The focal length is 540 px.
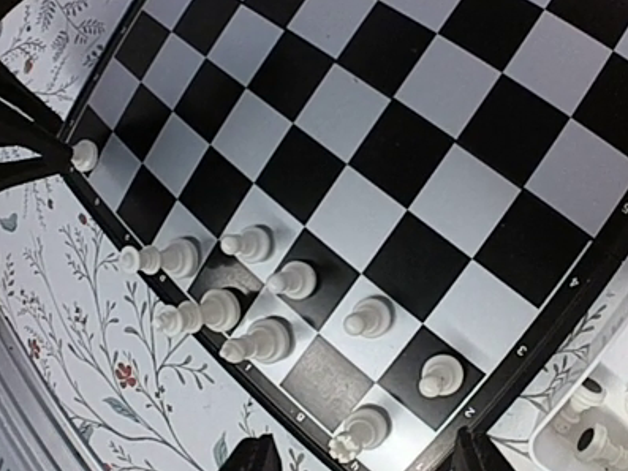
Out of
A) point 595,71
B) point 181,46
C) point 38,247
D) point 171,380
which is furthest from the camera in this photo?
point 38,247

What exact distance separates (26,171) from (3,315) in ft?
0.54

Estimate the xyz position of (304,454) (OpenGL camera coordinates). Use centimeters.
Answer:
(-0.6, -10.4, -24.4)

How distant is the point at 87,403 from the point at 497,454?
0.962 feet

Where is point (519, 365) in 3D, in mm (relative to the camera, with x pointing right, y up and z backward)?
(75, -50, -187)

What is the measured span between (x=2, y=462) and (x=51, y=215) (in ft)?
0.69

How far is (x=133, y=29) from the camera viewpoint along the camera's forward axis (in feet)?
0.91

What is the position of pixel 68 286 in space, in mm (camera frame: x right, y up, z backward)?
(-154, -35, -317)

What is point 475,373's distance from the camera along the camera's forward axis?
0.19m

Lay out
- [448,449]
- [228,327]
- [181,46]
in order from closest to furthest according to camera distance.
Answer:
[448,449] → [228,327] → [181,46]

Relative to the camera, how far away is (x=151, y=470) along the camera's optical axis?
0.942 ft

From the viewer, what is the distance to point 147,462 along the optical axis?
0.944ft

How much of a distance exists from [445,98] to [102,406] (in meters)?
0.26

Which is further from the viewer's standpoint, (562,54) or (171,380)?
(171,380)

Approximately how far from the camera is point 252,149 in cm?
23.8

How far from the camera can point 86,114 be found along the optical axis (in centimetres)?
29.0

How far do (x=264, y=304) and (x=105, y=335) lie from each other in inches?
4.99

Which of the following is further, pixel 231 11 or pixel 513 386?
pixel 231 11

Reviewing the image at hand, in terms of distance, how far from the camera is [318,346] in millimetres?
222

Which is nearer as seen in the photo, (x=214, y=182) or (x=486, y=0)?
(x=486, y=0)

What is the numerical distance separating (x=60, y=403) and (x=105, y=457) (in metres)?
0.05

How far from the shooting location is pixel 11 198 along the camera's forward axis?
13.73 inches

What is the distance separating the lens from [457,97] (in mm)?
198
